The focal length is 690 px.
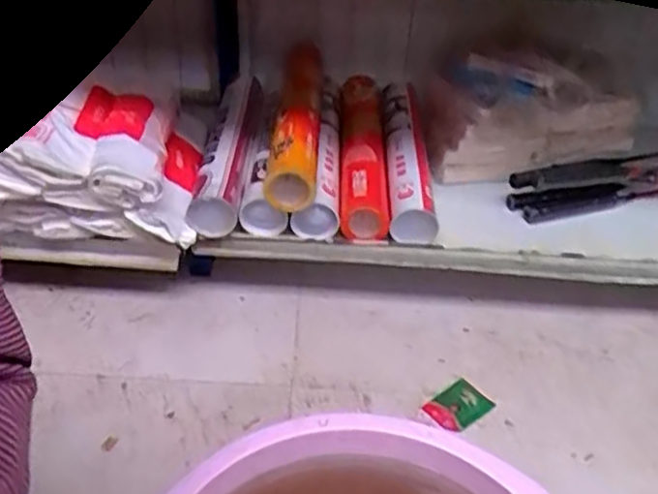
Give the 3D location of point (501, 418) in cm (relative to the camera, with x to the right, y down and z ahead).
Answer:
(21.3, 21.2, 85.3)

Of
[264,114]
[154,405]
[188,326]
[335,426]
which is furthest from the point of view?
[264,114]

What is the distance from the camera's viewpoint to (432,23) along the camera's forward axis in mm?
1107

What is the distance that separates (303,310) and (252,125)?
29.4 centimetres

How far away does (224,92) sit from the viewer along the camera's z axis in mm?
1065

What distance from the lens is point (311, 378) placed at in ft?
2.84

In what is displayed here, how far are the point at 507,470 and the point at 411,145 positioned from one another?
18.50 inches

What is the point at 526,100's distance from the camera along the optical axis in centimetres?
93.9

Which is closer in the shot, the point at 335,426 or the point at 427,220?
the point at 335,426

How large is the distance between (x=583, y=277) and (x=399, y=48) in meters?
0.49

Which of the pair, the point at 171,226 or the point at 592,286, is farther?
the point at 592,286

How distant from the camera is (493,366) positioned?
89.7 centimetres

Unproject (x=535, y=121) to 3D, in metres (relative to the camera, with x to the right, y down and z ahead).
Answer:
(0.288, -0.174, 0.962)

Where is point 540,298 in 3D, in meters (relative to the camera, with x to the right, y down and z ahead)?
(0.301, 0.074, 0.985)

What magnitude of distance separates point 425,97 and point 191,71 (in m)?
0.37

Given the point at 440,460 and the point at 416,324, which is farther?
the point at 416,324

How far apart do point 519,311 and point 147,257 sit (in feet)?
1.69

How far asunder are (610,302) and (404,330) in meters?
0.32

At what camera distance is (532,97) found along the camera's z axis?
3.060 feet

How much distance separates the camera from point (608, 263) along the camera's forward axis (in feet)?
3.13

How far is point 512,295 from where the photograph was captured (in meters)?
1.01

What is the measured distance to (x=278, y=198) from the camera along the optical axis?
32.83 inches

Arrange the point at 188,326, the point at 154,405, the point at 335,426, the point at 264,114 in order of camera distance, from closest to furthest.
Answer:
the point at 335,426, the point at 154,405, the point at 188,326, the point at 264,114
